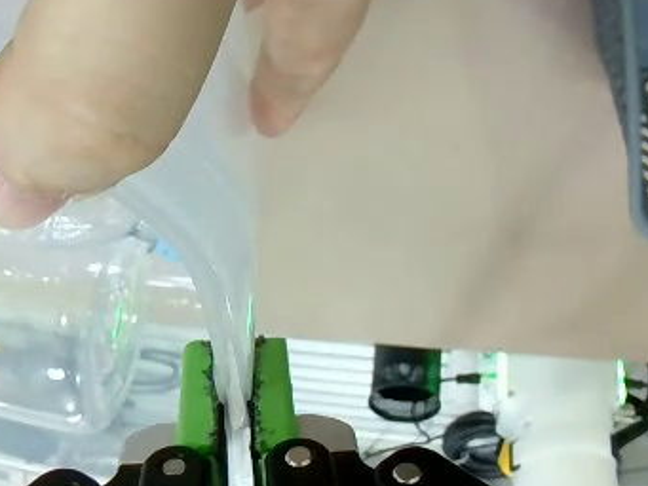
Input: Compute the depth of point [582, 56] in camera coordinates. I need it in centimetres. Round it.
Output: Roughly 36 centimetres
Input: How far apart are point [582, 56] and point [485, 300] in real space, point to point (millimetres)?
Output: Roughly 221 millimetres
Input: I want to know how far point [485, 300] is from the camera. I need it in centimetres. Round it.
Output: Roughly 53 centimetres
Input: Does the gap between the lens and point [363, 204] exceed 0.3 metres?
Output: Yes
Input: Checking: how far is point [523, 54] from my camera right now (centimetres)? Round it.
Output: Roughly 37 centimetres
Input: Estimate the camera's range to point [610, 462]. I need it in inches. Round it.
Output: Roughly 24 inches
